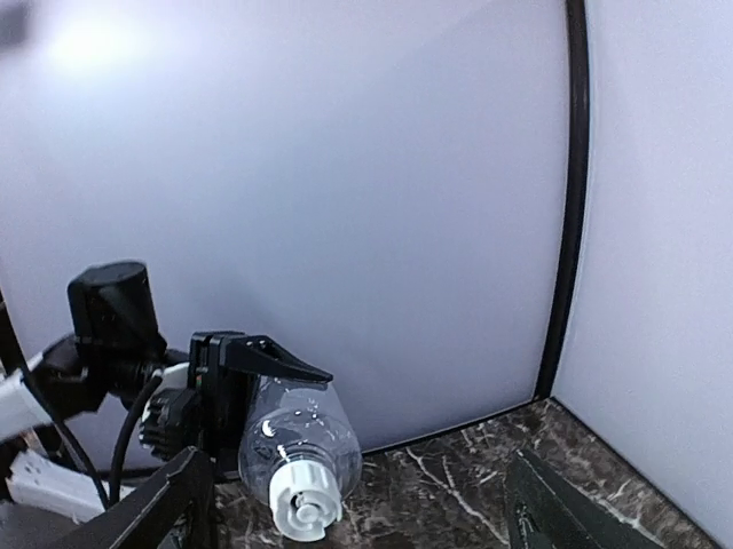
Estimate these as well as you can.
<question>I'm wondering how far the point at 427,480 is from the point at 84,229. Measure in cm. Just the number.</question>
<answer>65.7</answer>
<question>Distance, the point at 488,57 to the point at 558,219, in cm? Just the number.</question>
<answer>33.2</answer>
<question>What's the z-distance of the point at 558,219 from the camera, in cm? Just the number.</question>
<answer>68.3</answer>
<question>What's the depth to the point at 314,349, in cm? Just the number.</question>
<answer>60.7</answer>
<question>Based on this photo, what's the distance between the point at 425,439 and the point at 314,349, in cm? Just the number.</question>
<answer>28.9</answer>
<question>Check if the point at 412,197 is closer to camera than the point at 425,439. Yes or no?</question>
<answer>yes</answer>
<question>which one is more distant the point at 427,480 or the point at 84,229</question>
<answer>point at 427,480</answer>
